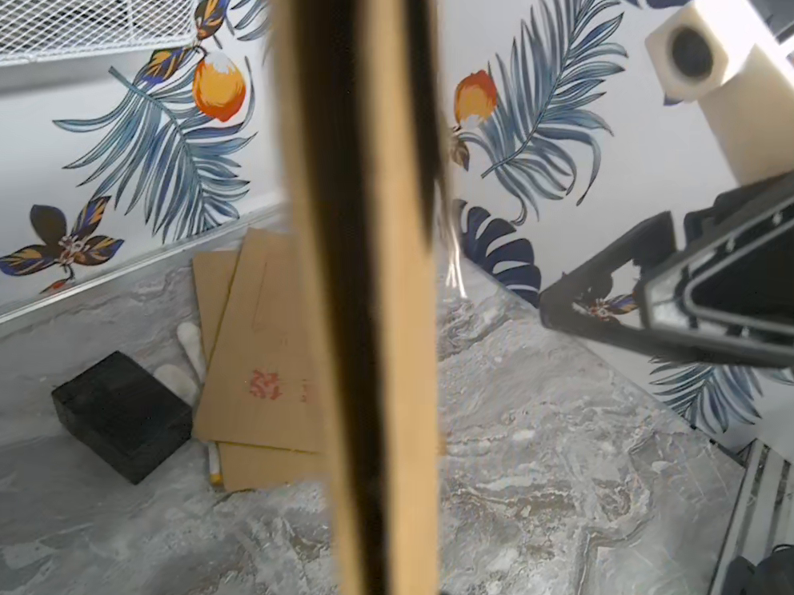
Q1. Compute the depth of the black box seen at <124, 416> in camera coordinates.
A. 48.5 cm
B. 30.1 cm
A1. A

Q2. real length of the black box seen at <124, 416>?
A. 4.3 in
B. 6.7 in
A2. A

